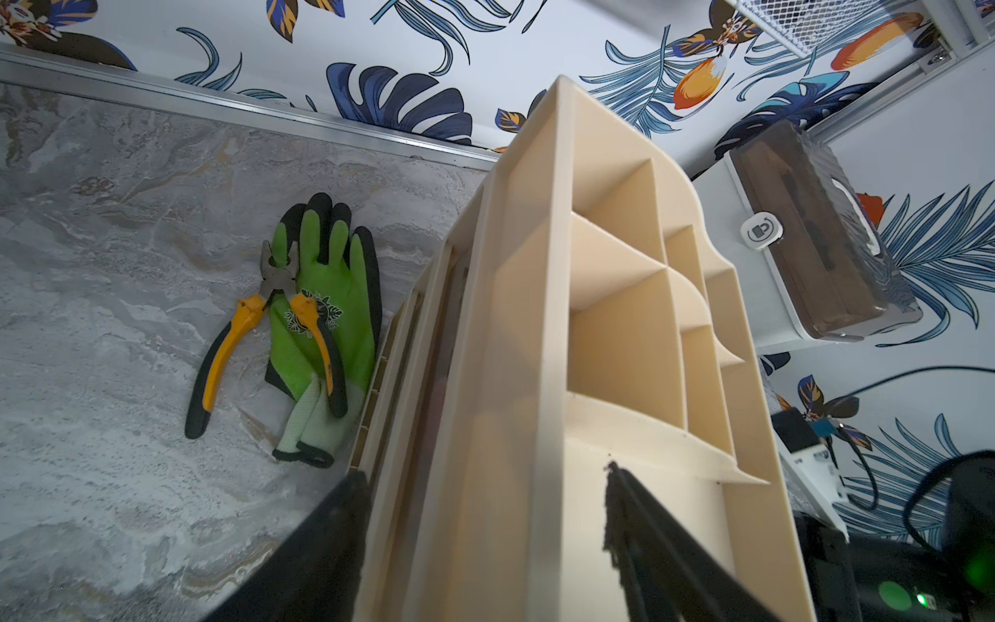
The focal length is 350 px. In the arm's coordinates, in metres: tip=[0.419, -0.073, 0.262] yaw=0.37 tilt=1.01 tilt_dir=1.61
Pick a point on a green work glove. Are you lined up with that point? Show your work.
Green work glove: at (323, 301)
Going straight down, the gripper lands at: (490, 490)
Offset right in the image ≈ -0.053 m
Offset up in the image ≈ 0.142 m
Image right, in the arm's axes = (cos(yaw), sin(yaw)) = (cos(0.37), sin(0.37)) = (0.932, 0.362)
Image up, in the arm's axes = (-sin(yaw), cos(yaw)) = (-0.362, 0.932)
Move = offset right × image right + offset up × image up = -0.053 × (0.932, 0.362) + 0.142 × (-0.362, 0.932) = (-0.101, 0.113) m
Target = tip + move = (0.419, -0.073) + (-0.101, 0.113) = (0.318, 0.040) m
Length of the move = √((-0.101)² + 0.113²) = 0.152 m
Lined up (within 0.02 m)? 0.152 ≥ 0.02, so no
